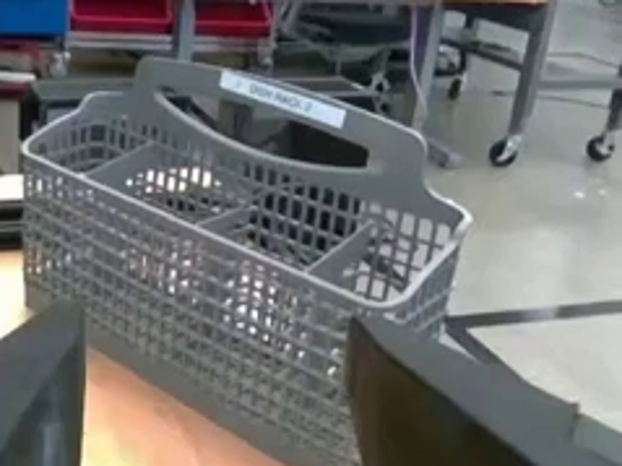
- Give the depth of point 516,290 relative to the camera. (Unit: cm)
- Roughly 284.1 centimetres.
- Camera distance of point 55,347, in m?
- Roughly 0.089 metres.
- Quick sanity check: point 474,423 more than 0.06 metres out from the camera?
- Yes.
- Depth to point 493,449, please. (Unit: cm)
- Roughly 7.5 centimetres.
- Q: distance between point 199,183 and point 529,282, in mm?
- Roughly 2407 millimetres.
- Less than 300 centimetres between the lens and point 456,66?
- No.
